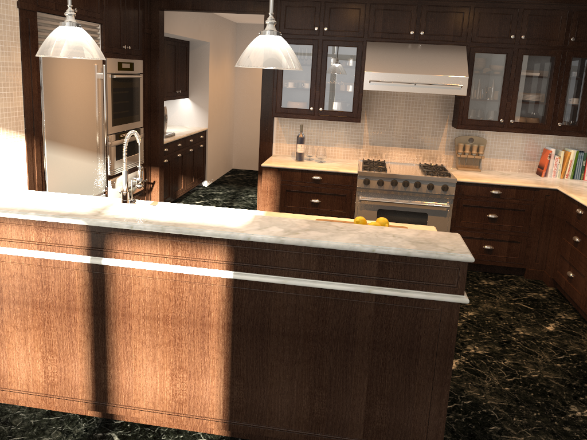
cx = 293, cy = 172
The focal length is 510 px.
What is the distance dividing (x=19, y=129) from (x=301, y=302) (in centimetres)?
247

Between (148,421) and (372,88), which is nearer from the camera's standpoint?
(148,421)

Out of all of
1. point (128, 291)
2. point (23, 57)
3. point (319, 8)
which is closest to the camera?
point (128, 291)

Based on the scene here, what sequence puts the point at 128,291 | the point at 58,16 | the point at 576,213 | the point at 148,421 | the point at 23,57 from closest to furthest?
1. the point at 128,291
2. the point at 148,421
3. the point at 23,57
4. the point at 58,16
5. the point at 576,213

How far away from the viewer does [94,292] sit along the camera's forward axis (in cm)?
240

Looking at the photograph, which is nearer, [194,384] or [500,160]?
[194,384]

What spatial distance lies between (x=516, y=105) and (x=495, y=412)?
2.99m

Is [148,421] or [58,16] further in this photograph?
[58,16]

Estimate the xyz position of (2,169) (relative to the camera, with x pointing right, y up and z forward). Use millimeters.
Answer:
(-1941, 19, 3370)

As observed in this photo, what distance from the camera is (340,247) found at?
2158 millimetres

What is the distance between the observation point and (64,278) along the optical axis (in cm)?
241

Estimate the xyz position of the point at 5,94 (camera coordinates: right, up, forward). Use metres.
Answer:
(-1.90, 0.51, 3.35)

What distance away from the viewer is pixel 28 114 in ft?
11.7

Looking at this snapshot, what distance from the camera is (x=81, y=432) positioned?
2496 millimetres

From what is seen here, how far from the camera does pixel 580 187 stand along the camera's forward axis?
4586 mm

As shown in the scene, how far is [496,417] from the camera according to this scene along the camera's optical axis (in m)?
2.78

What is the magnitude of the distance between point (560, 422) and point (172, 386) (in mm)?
2096

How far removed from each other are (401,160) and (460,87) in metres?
1.08

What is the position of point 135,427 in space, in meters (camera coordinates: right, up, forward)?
(-0.80, -1.29, 2.56)

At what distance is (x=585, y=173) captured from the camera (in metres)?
4.94

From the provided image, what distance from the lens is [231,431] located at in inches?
99.1

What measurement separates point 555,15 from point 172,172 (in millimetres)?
4536

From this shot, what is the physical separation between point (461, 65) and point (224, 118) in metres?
4.72
